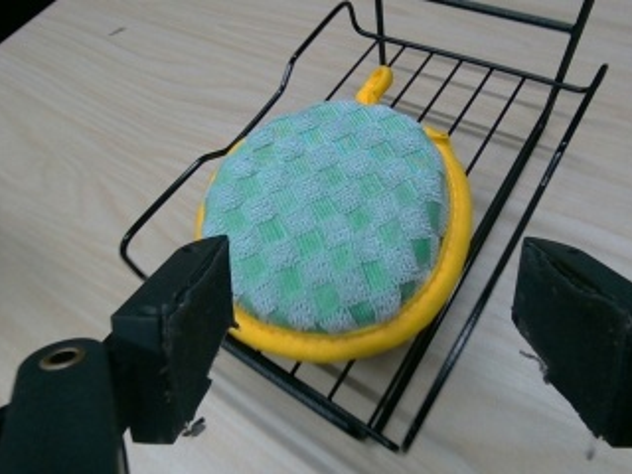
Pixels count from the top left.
(1) Does the camera see the spot at (x=36, y=234) from a shorter distance than the spot at (x=583, y=443)? True or false?
Solution: false
(2) How much depth separates the spot at (x=411, y=378) from the spot at (x=413, y=58)? [cm]
Solution: 10.2
(3) Which would the camera see as farther away: the spot at (x=303, y=271) or the spot at (x=474, y=42)?
Solution: spot at (x=474, y=42)
(4) From where this photo was taken, how far away is the spot at (x=328, y=263)? [cm]
Solution: 15.8
(5) Report the point-to-point distance between the spot at (x=328, y=263) and the spot at (x=36, y=234). [cm]
Solution: 22.5
(6) How far would I have to move to get from the spot at (x=474, y=42) to the spot at (x=583, y=443) in a straight line? [cm]
Solution: 24.8
(7) Say how far the spot at (x=413, y=58) is from the spot at (x=303, y=271). [cm]
Solution: 20.2
